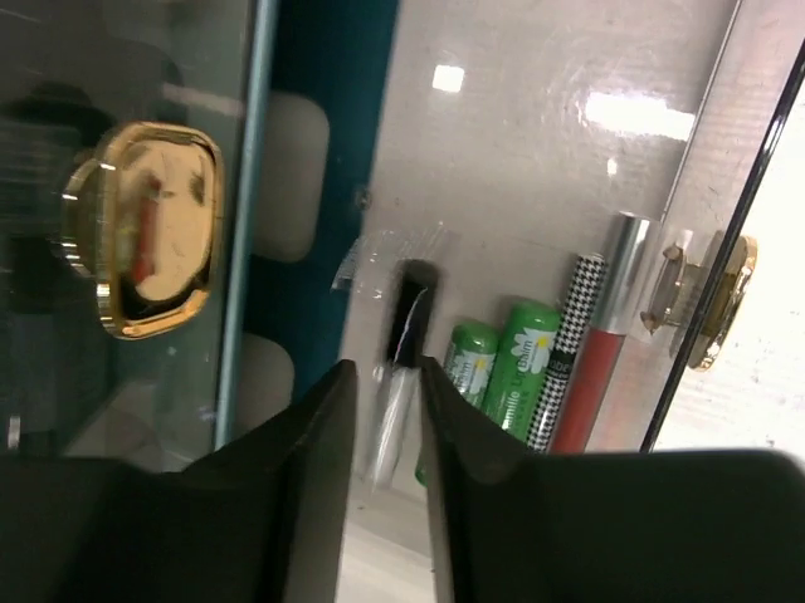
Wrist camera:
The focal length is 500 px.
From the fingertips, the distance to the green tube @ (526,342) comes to 65 mm.
